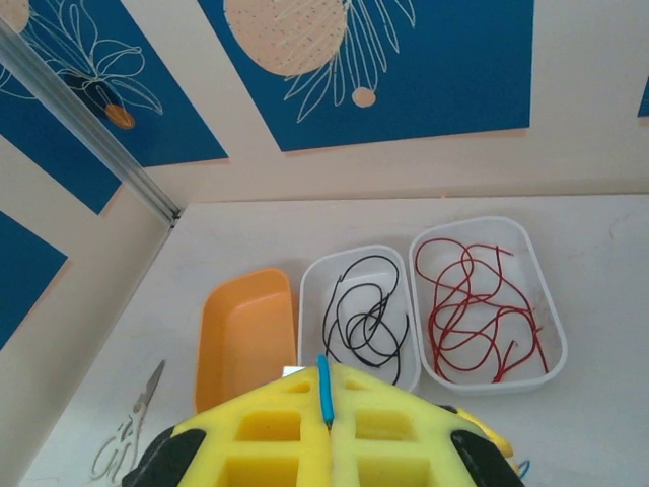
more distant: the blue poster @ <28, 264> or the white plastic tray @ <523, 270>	the blue poster
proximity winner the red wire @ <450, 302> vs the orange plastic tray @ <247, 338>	the red wire
